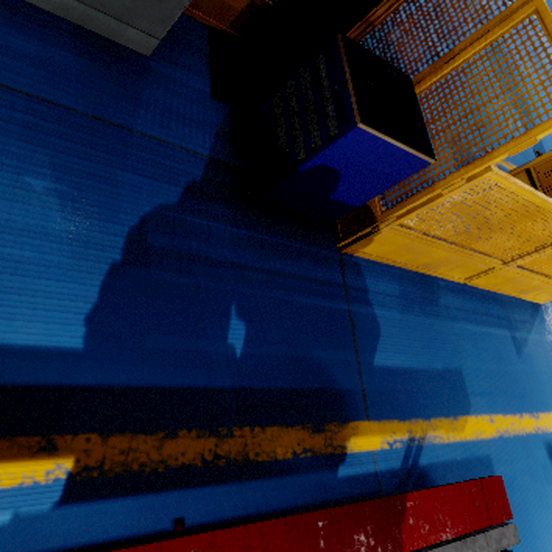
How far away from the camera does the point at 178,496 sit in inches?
111

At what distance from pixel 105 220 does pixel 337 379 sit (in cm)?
200

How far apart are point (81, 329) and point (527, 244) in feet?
13.2

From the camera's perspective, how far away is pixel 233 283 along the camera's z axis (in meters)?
3.50

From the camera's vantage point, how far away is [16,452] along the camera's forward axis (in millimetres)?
2417

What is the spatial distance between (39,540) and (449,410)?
11.0ft

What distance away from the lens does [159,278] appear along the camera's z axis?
3.15 m

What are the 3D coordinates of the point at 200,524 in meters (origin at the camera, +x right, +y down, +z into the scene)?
(-0.38, 1.25, 2.84)

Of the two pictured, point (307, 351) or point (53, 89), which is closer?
point (53, 89)

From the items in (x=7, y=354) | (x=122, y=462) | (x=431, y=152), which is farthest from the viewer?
(x=431, y=152)

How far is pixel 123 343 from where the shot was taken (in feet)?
9.44

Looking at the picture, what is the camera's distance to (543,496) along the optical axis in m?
5.04

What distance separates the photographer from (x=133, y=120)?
3410 mm

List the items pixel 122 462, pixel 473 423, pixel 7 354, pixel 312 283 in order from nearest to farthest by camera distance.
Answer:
1. pixel 7 354
2. pixel 122 462
3. pixel 312 283
4. pixel 473 423

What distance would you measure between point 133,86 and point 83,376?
2.04m

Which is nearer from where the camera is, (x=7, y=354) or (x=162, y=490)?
(x=7, y=354)

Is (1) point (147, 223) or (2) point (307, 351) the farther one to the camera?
(2) point (307, 351)

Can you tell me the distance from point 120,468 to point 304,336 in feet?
5.06

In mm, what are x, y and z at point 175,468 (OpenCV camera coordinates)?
(-516, 980, 2846)

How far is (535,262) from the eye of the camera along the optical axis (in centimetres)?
527

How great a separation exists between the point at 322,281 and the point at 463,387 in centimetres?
189

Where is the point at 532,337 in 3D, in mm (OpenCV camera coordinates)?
(3193, 725, 6191)

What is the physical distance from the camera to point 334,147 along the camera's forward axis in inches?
124
